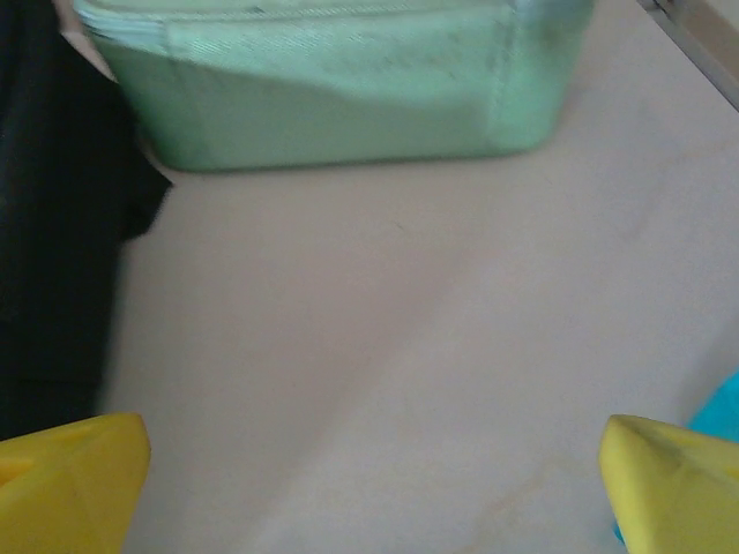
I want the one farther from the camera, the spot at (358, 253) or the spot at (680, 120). the spot at (680, 120)
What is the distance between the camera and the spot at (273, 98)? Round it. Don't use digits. twenty-three centimetres
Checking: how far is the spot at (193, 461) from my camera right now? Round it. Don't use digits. eighteen centimetres
